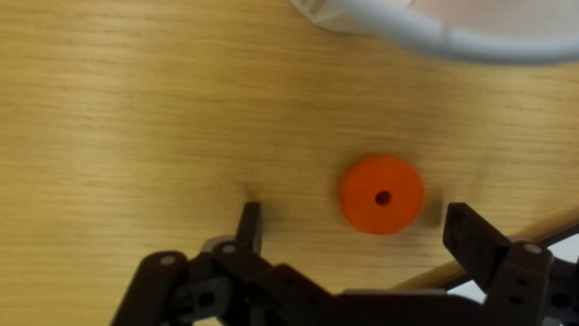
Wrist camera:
If you measured straight from the worktop located at (128, 112) to the surface at (57, 218) with a ruler, what would you get?
[A] 60.1 centimetres [B] 12.9 centimetres [C] 27.8 centimetres [D] 6.0 centimetres
Answer: [D]
If you measured straight from the surface at (32, 48) to the surface at (407, 54) with a ruler, what would you get?
[A] 4.9 centimetres [B] 15.0 centimetres [C] 8.6 centimetres
Answer: [B]
If you measured straight from the surface at (153, 186) to the surface at (481, 308) with a ruler, what would you get?
[A] 8.4 centimetres [B] 13.0 centimetres
Answer: [B]
If you measured straight from the surface at (347, 229) to the surface at (27, 143) with a ruler, what would you get?
[A] 29.8 centimetres [B] 14.4 centimetres [C] 7.0 centimetres
Answer: [B]
Need depth of the worktop located at (128, 112) from the camera.
[A] 28.1 centimetres [B] 14.4 centimetres
Answer: [B]
The surface at (57, 218) — depth?
[A] 15.5 centimetres [B] 8.0 centimetres [C] 4.1 centimetres
Answer: [A]
